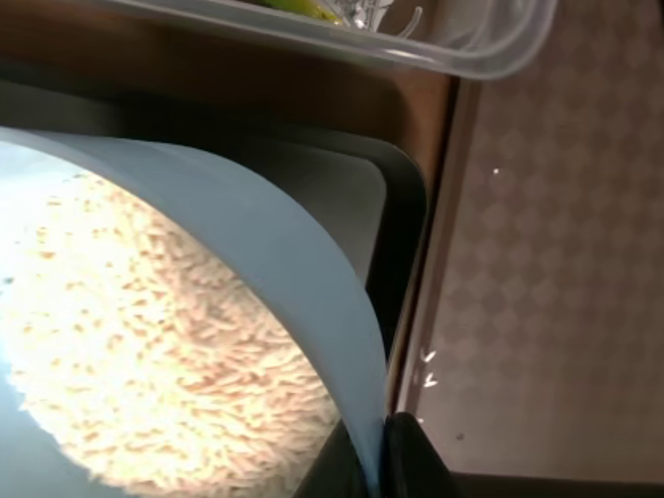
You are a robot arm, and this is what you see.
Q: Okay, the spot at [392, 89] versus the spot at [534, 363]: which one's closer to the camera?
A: The spot at [392, 89], by the look of it.
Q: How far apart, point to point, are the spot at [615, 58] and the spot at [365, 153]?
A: Close to 5.0 inches.
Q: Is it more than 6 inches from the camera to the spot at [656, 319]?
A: yes
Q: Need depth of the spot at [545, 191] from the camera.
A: 9.8 inches, roughly.
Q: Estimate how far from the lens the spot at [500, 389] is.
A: 10.7 inches.
